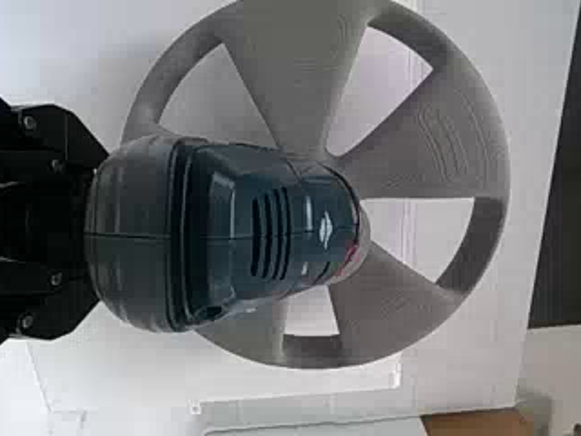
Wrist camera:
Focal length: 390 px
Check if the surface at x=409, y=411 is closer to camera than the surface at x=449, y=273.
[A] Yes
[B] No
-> [B]
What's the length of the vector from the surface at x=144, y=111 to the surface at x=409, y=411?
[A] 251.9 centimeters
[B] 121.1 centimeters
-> [B]
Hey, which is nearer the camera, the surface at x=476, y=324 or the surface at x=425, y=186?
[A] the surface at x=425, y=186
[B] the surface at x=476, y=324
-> [A]
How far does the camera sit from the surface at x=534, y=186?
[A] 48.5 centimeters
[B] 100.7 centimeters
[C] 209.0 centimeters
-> [B]
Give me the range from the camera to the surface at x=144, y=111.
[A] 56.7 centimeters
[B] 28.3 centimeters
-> [B]
